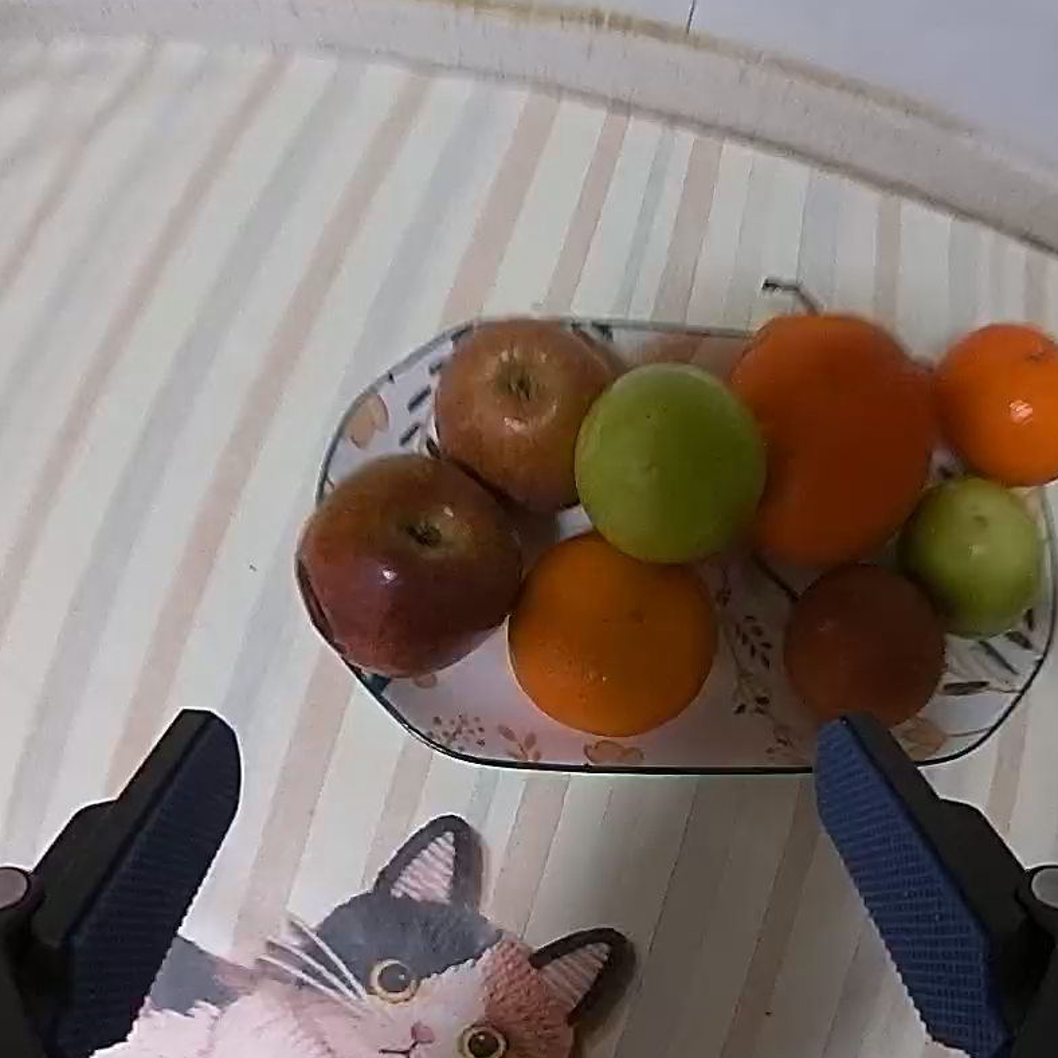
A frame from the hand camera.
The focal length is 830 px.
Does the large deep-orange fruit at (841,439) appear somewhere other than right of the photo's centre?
No.
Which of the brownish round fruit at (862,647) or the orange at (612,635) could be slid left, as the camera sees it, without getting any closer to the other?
The orange.
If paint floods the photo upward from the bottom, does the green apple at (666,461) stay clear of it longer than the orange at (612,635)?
Yes.
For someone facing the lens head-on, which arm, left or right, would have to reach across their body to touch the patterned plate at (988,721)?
Right.
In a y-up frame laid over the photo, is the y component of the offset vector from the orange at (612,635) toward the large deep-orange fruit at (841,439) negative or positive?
Positive.
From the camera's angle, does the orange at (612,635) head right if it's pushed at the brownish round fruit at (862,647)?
Yes.
